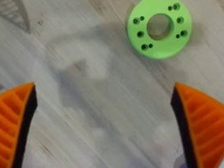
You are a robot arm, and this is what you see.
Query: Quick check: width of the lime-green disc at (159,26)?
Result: 8.9 cm
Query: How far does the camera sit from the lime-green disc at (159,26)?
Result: 43.2 cm
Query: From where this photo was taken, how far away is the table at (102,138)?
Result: 46.7 cm
